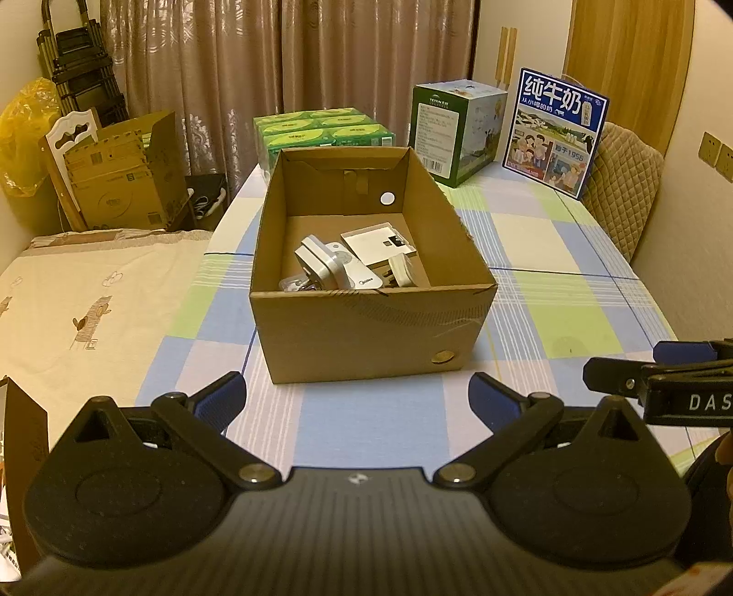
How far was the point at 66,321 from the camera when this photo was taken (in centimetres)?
72.2

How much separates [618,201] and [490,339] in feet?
2.685

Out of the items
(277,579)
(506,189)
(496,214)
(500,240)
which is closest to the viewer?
(277,579)

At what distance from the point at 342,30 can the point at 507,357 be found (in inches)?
61.57

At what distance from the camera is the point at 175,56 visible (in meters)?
1.221

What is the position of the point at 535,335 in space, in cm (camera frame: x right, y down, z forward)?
(23.6, 6.0, 41.0)

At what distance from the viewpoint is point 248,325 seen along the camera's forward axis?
40.9 cm

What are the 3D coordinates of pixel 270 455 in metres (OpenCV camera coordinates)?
(-0.084, 0.156, 0.289)

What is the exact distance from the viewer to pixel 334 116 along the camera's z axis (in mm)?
739

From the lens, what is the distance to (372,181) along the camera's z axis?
0.552 metres

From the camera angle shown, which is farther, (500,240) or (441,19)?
(441,19)

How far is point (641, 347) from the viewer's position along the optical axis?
388mm

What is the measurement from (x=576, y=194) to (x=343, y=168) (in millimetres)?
597

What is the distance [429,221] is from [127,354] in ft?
2.359

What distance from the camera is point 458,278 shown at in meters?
0.369

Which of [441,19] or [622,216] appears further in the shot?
[441,19]

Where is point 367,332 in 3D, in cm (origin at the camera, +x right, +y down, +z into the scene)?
(0.8, 3.7, 30.0)

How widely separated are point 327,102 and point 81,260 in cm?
127.0

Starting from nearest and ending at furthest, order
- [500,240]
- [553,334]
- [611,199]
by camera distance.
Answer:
[553,334] → [500,240] → [611,199]

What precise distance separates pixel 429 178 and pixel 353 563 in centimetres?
45.8

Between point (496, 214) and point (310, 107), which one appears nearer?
point (496, 214)

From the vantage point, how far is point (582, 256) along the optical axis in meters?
0.547

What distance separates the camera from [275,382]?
345 millimetres
